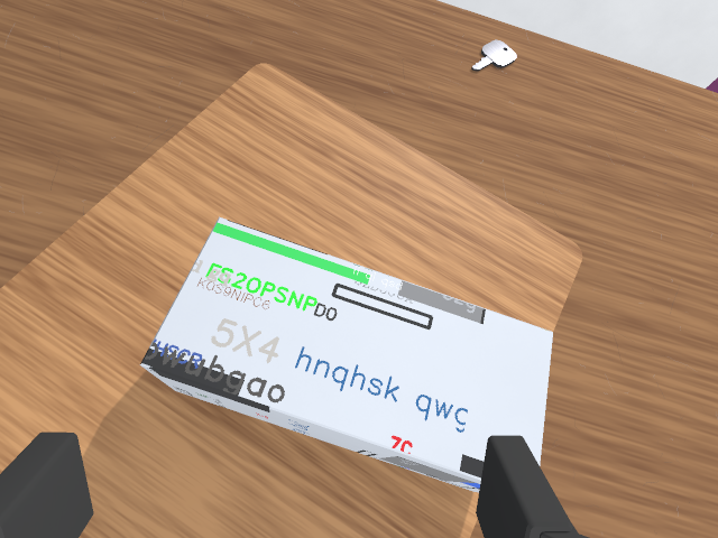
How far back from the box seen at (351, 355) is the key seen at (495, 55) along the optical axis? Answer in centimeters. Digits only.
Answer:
20
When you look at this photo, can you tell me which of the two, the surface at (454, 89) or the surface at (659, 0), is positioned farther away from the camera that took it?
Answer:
surface at (659, 0)
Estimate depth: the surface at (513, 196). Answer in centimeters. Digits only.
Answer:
33
